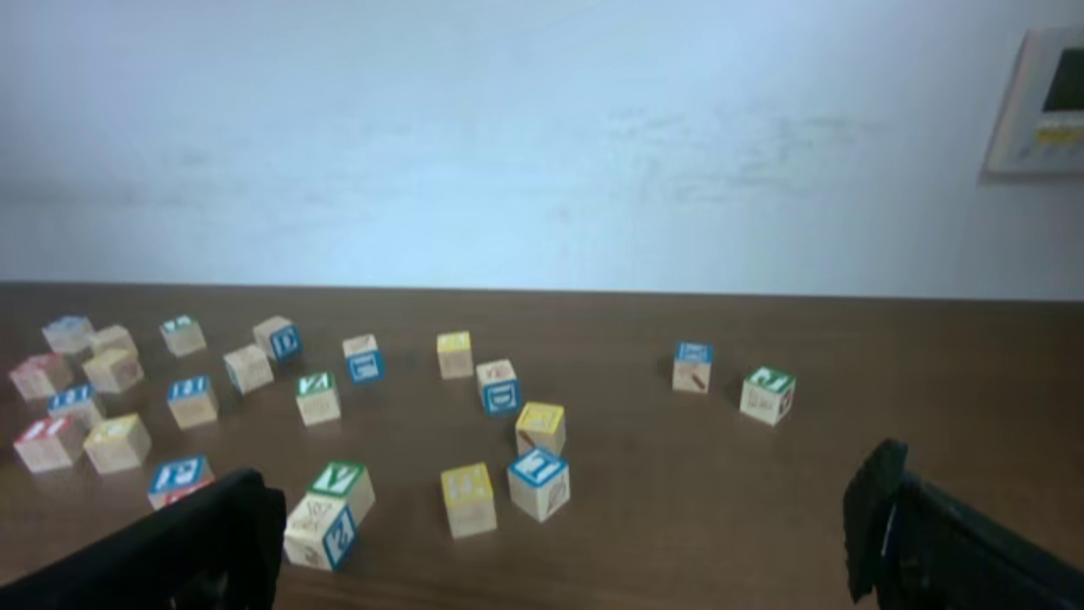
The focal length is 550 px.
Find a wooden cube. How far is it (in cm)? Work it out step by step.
Pixel: (539, 488)
Edges: (517, 460), (561, 504)
Size in pixels = sqrt((561 - 517)**2 + (504 - 460)**2) = 62 px
Real size ~ 4.3 cm
Depth = focal length * real size / size in pixels = 550 * 4.3 / 62 = 38.1 cm
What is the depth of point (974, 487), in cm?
37.5
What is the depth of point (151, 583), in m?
0.064
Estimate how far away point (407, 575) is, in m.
0.337
